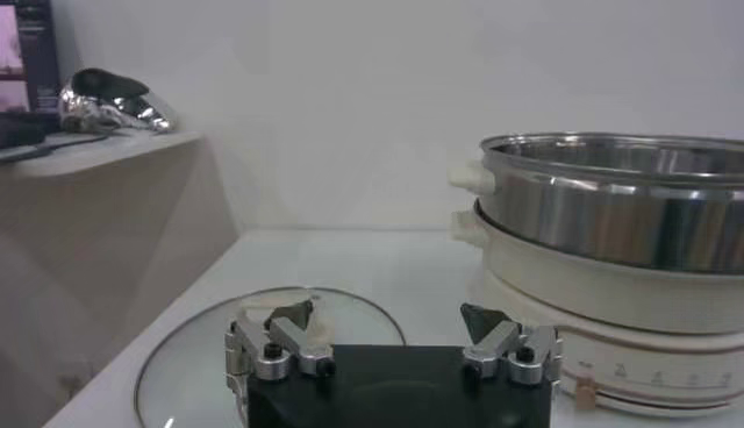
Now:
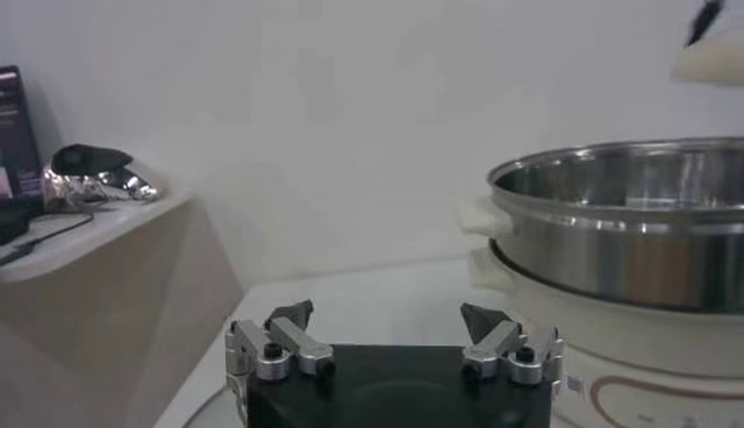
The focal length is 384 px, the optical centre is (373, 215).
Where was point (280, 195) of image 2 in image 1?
[286, 147]
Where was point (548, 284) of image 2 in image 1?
[521, 238]
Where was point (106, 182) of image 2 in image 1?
[121, 108]
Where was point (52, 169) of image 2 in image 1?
[71, 89]
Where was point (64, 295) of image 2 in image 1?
[68, 216]
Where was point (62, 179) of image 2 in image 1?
[79, 100]
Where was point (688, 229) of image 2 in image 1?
[652, 192]
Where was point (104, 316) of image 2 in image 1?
[103, 242]
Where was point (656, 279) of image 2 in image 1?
[616, 237]
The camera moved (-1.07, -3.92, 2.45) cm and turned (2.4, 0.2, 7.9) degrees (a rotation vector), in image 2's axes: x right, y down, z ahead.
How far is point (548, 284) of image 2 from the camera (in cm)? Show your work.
Same point in image 1: (521, 238)
Lens distortion: small
Corrected for the turn = (521, 238) rotated by (-2.4, -0.2, -7.9) degrees = (523, 234)
Shift in y = 234 − 284 = -50 px
Pixels from centre = 234 − 215 = 19 px
Depth = (focal length × move down − pixels from centre × move ahead) / shift = (384 × (-3.92) − 19 × 2.45) / (-50) = (-1505.28 − 46.55) / (-50) = -1551.83 / (-50) = 31.0 cm
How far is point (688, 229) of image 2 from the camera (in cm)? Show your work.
Same point in image 1: (652, 192)
Lens distortion: small
Corrected for the turn = (652, 192) rotated by (-2.4, -0.2, -7.9) degrees = (644, 170)
Shift in y = 170 − 229 = -59 px
Pixels from centre = 170 − 215 = -45 px
Depth = (focal length × move down − pixels from centre × move ahead) / shift = (384 × (-3.92) − (-45) × 2.45) / (-59) = (-1505.28 − (-110.25)) / (-59) = -1395.03 / (-59) = 23.6 cm
